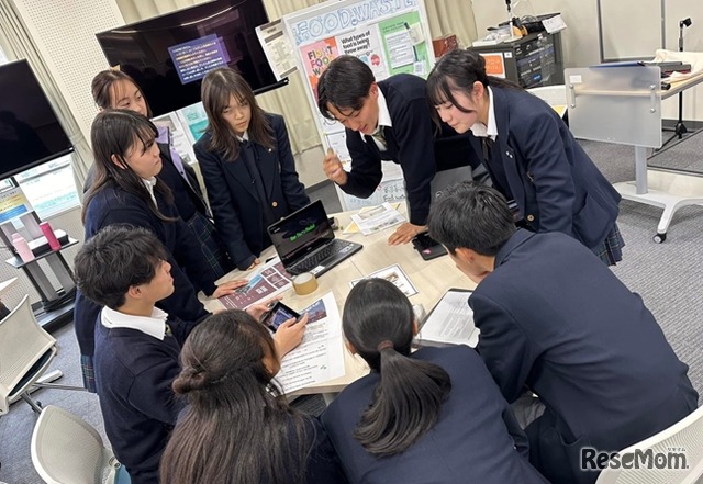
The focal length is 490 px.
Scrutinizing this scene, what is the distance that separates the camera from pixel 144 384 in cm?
126

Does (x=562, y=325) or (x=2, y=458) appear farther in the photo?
(x=2, y=458)

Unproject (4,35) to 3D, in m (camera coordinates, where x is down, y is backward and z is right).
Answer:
(-1.37, -3.21, -2.29)

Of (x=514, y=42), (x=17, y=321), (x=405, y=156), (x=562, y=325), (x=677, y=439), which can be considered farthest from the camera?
(x=514, y=42)

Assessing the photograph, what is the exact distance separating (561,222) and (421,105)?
27.3 inches

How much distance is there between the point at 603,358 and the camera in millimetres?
1014

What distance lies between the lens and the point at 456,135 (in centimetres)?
204

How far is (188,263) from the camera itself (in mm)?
1984

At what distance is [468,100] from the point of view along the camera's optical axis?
1.59m

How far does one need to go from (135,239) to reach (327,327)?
64 centimetres

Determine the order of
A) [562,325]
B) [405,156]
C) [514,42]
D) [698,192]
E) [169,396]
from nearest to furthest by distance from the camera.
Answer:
[562,325], [169,396], [405,156], [698,192], [514,42]

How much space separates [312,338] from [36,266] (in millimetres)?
2832

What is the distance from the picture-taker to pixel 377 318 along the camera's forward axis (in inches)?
40.7

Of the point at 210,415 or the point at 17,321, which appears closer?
the point at 210,415

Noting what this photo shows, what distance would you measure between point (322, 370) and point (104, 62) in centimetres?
299

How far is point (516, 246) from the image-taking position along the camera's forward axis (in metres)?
1.14

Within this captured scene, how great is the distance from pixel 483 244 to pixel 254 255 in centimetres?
131

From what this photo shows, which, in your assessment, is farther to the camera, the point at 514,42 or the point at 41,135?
the point at 514,42

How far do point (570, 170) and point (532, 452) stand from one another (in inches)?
35.3

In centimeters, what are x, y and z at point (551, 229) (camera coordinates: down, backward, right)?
(-4, -160, 66)

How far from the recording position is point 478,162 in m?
2.07

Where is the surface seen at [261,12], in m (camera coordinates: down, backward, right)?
(-1.57, -3.31, -0.61)

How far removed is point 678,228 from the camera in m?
2.78
